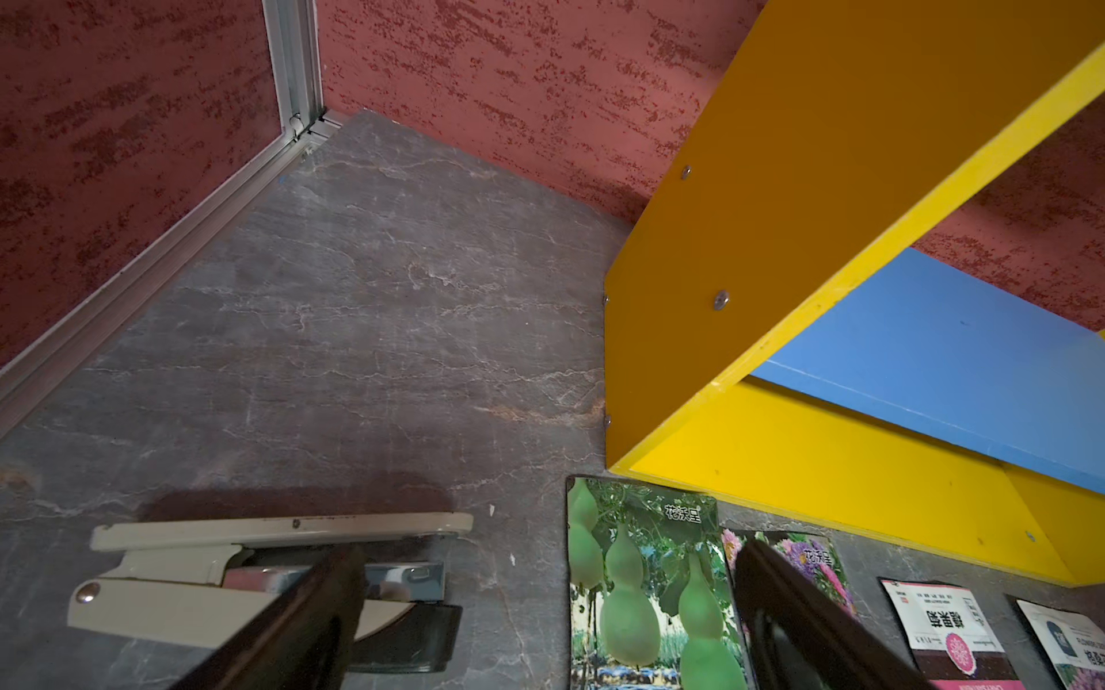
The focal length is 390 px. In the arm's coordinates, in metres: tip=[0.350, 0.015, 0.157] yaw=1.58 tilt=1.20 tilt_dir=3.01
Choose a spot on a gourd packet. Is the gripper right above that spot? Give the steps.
Gourd packet: pixel (646, 591)
Going straight down, the gripper lands at: (459, 625)
Gap right in the picture ≈ 0.116 m
Gap up in the picture ≈ 0.022 m
Picture right, in the arm's axes = (cos(yaw), sin(yaw)) = (cos(1.58), sin(1.58)) = (-0.009, 1.000)
Picture up, in the arm's axes = (-sin(yaw), cos(yaw)) = (-1.000, -0.009)
Move = gap right × picture right + gap up × picture up = 0.116 × (-0.009, 1.000) + 0.022 × (-1.000, -0.009) = (-0.023, 0.116) m
Goal = tip + move = (0.350, 0.015) + (-0.023, 0.116) = (0.327, 0.131) m
Distance to move = √((-0.023)² + 0.116²) = 0.118 m
Lined up (within 0.02 m)? 0.118 ≥ 0.02, so no
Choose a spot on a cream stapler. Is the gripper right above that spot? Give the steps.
Cream stapler: pixel (256, 574)
Going straight down, the gripper lands at: (459, 625)
Gap right in the picture ≈ -0.091 m
Gap up in the picture ≈ 0.014 m
Picture right, in the arm's axes = (cos(yaw), sin(yaw)) = (cos(1.58), sin(1.58)) = (-0.009, 1.000)
Picture up, in the arm's axes = (-sin(yaw), cos(yaw)) = (-1.000, -0.009)
Move = gap right × picture right + gap up × picture up = -0.091 × (-0.009, 1.000) + 0.014 × (-1.000, -0.009) = (-0.013, -0.091) m
Goal = tip + move = (0.350, 0.015) + (-0.013, -0.091) = (0.337, -0.076) m
Distance to move = √((-0.013)² + (-0.091)²) = 0.092 m
Lined up (within 0.02 m)? 0.092 ≥ 0.02, so no
